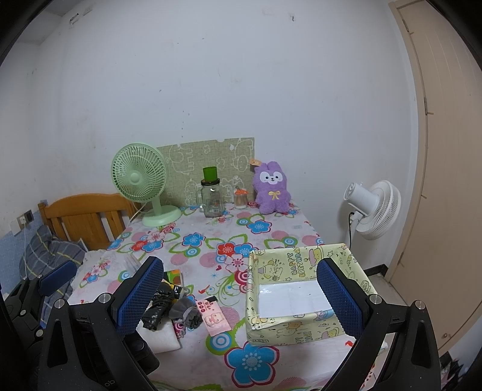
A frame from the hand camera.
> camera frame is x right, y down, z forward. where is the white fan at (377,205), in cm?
(59.7, -0.3, 64.5)
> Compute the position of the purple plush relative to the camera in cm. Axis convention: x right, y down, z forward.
(12.6, -3.2, 68.0)
